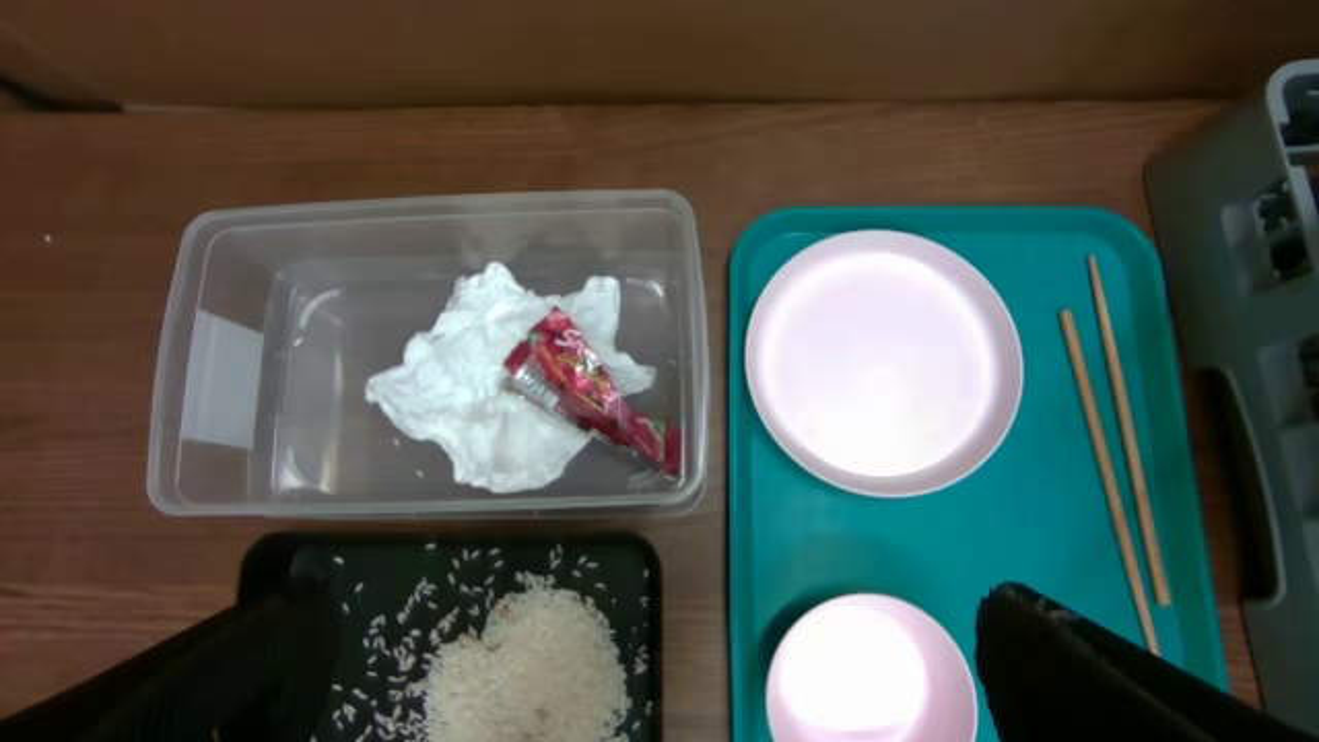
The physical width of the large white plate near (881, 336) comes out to 19 centimetres.
